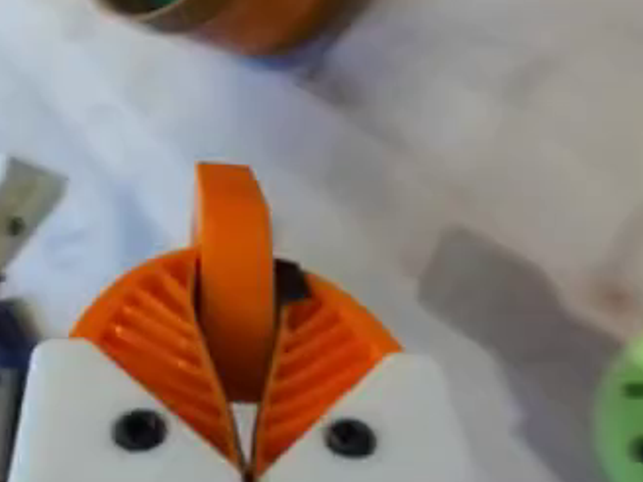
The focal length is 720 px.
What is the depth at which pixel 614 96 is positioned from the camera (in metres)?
0.32

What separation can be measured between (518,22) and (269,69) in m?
0.15

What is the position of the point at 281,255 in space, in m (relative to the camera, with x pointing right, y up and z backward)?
(-0.023, -0.008, -0.407)

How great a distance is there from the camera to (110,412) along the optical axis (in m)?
0.14

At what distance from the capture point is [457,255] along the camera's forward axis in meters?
0.35

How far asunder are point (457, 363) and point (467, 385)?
1.1 centimetres

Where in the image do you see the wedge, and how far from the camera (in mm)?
(230, 281), 178 mm

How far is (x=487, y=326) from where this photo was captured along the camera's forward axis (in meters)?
0.34

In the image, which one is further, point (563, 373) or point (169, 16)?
point (169, 16)

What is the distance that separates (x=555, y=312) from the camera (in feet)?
1.05

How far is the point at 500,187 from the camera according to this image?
1.121ft

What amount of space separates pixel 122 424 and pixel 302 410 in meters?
0.04

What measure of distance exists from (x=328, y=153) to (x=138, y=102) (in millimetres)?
172

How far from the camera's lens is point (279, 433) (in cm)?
14.3

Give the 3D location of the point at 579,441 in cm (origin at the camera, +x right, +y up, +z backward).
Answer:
(10.4, -8.2, -30.7)

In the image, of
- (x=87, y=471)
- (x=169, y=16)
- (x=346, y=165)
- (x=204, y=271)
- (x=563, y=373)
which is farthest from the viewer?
(x=346, y=165)

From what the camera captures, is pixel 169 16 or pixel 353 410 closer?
pixel 353 410

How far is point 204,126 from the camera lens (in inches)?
17.91
